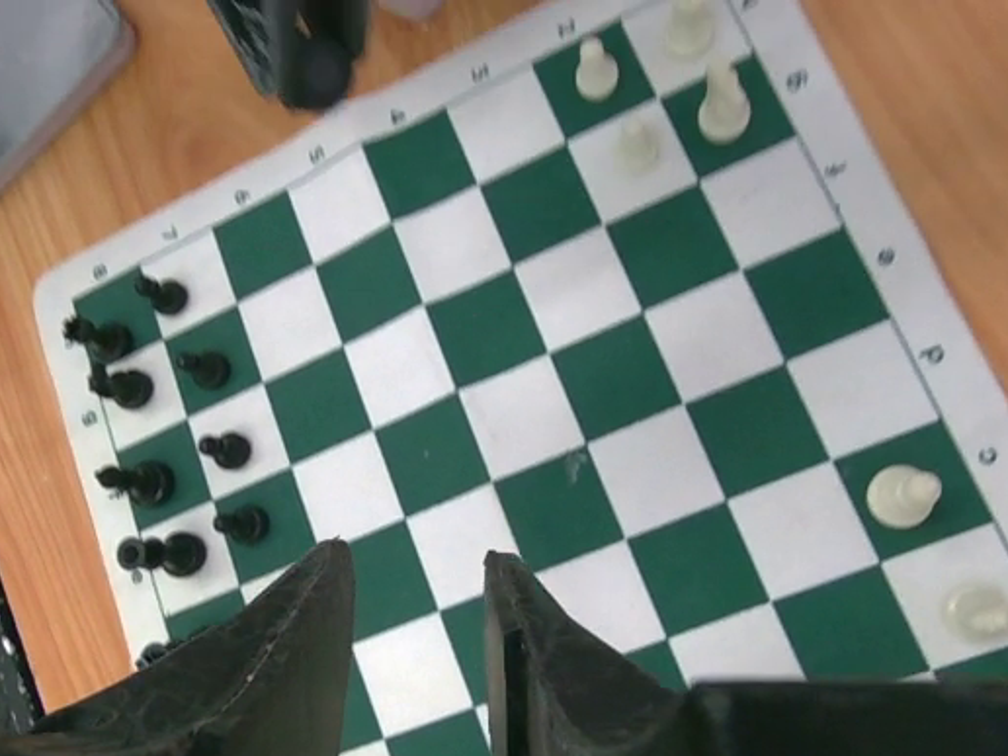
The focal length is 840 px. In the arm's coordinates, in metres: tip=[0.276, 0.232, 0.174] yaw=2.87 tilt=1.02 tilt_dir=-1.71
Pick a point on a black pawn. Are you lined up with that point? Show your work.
Black pawn: pixel (223, 448)
Spot straight below the gripper: (538, 568)
Gap right in the image ≈ -0.122 m
Gap up in the image ≈ 0.048 m
Image right, in the arm's axes = (cos(yaw), sin(yaw)) = (cos(2.87), sin(2.87)) = (-0.963, 0.268)
Image up, in the arm's axes = (-sin(yaw), cos(yaw)) = (-0.268, -0.963)
Move = gap right × image right + gap up × image up = -0.122 × (-0.963, 0.268) + 0.048 × (-0.268, -0.963) = (0.105, -0.079) m
Target = tip + move = (0.276, 0.232) + (0.105, -0.079) = (0.381, 0.153) m
Distance to move = √(0.105² + (-0.079)²) = 0.131 m
Lined up (within 0.02 m)? 0.131 ≥ 0.02, so no
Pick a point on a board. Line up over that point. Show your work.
Board: pixel (592, 370)
Spot straight below the gripper: (538, 568)
Gap right in the image ≈ 0.022 m
Gap up in the image ≈ 0.071 m
Image right, in the arm's axes = (cos(yaw), sin(yaw)) = (cos(2.87), sin(2.87)) = (-0.963, 0.268)
Image up, in the arm's axes = (-sin(yaw), cos(yaw)) = (-0.268, -0.963)
Move = gap right × image right + gap up × image up = 0.022 × (-0.963, 0.268) + 0.071 × (-0.268, -0.963) = (-0.040, -0.062) m
Target = tip + move = (0.276, 0.232) + (-0.040, -0.062) = (0.236, 0.170) m
Distance to move = √((-0.040)² + (-0.062)²) = 0.074 m
Already lined up (within 0.02 m)? 0.074 ≥ 0.02, so no
